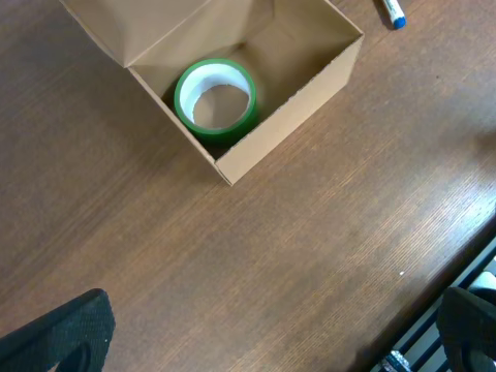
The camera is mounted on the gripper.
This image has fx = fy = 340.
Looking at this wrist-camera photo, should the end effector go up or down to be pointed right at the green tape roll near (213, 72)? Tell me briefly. Up from the camera's view.
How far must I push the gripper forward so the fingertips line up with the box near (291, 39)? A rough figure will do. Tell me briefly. 0.40 meters more.
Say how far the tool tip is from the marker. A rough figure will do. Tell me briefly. Approximately 0.43 meters.
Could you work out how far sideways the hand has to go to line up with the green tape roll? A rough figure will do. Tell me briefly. It comes to 0.08 meters left.
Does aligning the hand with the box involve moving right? yes
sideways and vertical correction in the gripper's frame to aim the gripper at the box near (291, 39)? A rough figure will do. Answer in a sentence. It's 0.02 meters right and 0.05 meters up in the gripper's frame.
